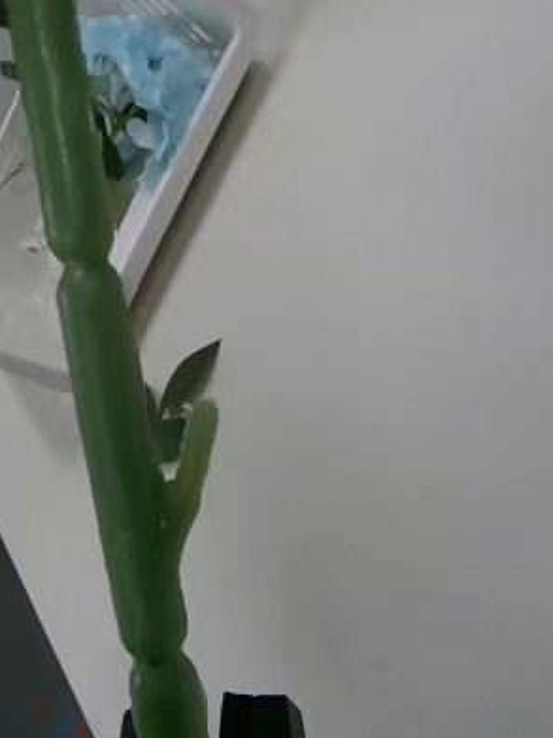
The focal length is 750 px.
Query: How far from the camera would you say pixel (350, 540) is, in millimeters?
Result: 412 mm
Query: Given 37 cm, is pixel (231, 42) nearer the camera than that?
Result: No
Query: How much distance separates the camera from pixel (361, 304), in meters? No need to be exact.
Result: 0.46 m
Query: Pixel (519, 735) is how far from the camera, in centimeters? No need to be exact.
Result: 32 cm
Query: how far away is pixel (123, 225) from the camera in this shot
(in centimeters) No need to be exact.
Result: 71 cm
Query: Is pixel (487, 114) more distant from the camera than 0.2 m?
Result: Yes
